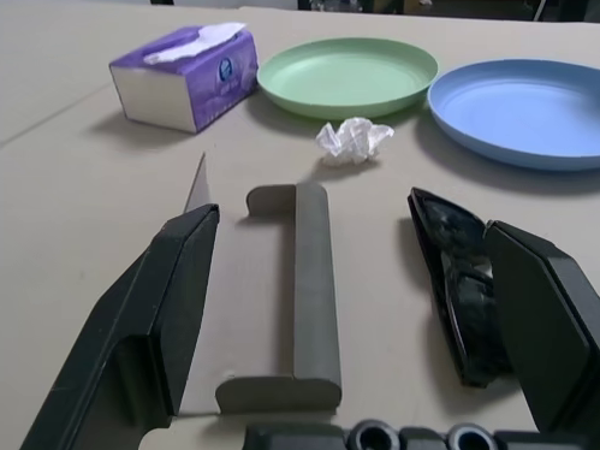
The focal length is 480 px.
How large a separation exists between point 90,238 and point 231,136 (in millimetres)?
160

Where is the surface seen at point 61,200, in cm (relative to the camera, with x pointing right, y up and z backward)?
(-18.8, 2.0, -37.8)

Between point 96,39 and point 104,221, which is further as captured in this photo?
point 96,39

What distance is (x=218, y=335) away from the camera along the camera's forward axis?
27.0cm

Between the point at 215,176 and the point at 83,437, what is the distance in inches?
13.17

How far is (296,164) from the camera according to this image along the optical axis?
39.8 cm

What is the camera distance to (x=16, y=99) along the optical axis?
0.528 m

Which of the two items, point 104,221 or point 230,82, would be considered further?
point 230,82

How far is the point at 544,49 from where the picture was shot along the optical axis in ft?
1.807

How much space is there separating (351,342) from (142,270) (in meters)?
0.186

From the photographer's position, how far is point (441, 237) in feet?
0.962

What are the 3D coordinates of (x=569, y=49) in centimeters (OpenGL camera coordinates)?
(32.0, 20.8, -54.6)

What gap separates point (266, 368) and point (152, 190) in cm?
19.3

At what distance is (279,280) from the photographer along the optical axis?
29.9 cm

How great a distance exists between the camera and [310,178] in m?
0.379

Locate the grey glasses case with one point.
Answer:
(286, 298)

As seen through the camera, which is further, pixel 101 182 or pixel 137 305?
pixel 101 182

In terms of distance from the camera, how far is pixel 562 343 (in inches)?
3.44
